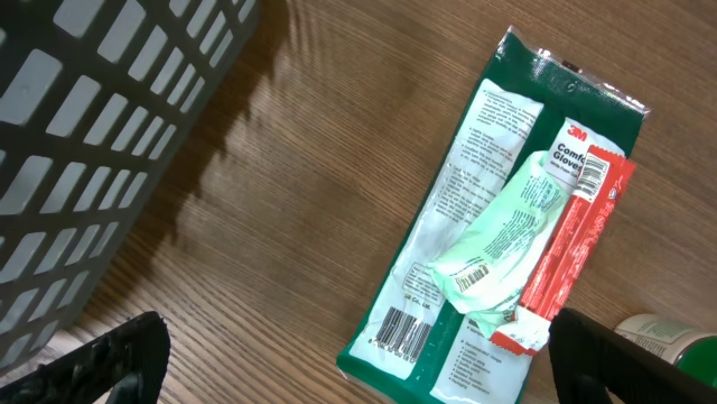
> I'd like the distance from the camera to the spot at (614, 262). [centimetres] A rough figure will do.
30 centimetres
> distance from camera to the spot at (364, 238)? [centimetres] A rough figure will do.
29 centimetres
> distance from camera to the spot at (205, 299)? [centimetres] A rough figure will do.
28 centimetres
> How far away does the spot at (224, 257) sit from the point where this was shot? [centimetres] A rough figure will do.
28 centimetres
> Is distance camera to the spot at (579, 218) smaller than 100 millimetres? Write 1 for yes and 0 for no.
0
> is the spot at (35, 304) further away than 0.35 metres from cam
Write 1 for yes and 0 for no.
0
